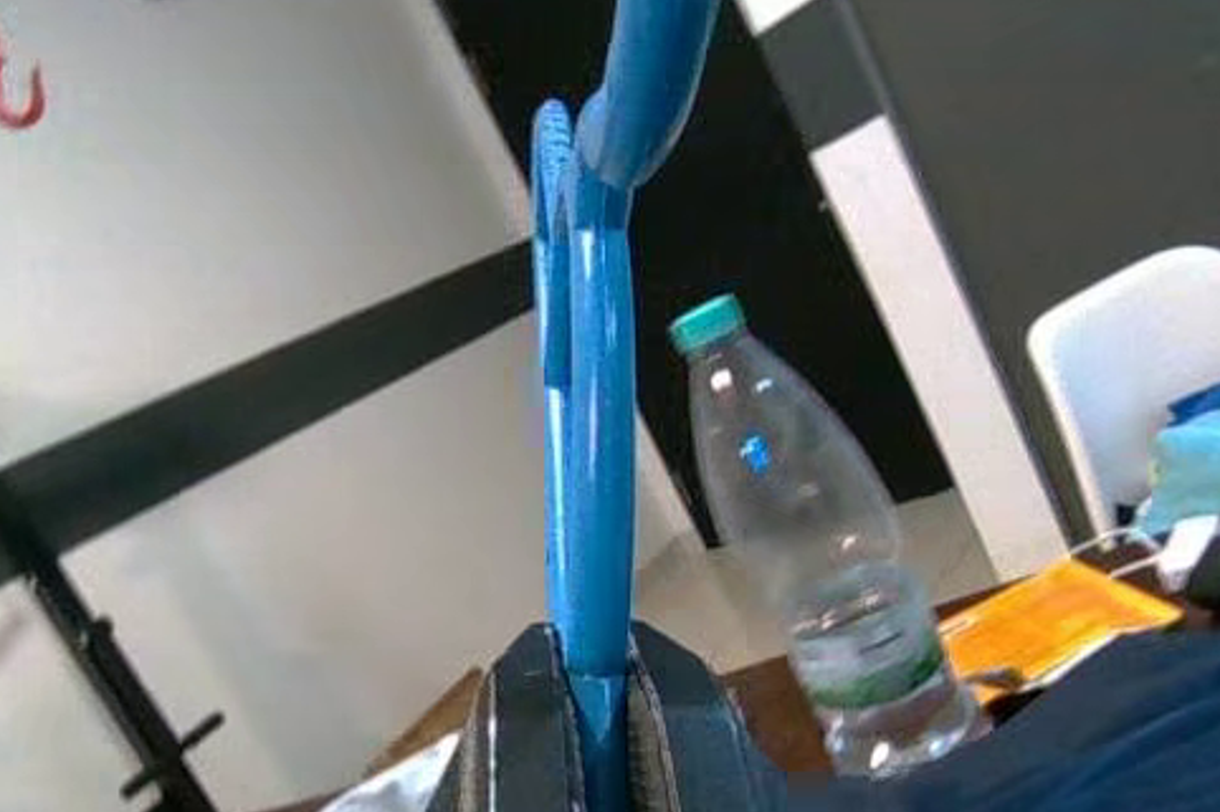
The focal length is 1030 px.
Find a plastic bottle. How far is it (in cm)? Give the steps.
Location: (798, 502)
Edge pixels: (745, 568), (887, 497)
Apparent size = √((887 - 745)² + (568 - 497)²) = 159 px
True size ≈ 7.7 cm
Distance from the camera = focal length × true size / apparent size = 1030 × 7.7 / 159 = 49.9 cm
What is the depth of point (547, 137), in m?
0.120
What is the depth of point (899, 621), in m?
0.504
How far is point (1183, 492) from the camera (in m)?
0.994
